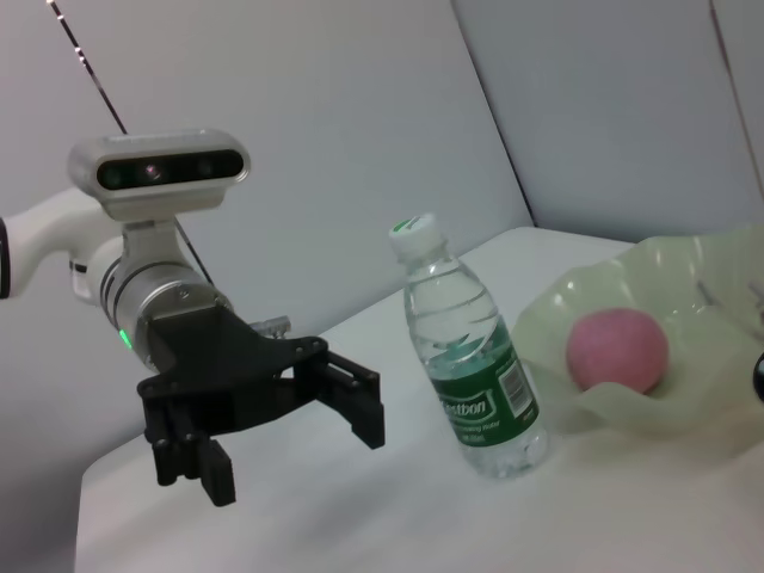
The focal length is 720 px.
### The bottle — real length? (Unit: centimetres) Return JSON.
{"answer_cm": 18.3}

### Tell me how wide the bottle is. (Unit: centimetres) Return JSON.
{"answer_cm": 5.8}

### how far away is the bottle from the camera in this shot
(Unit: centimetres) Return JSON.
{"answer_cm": 44.5}

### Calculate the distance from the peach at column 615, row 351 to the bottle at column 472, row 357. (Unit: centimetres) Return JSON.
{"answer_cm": 9.9}

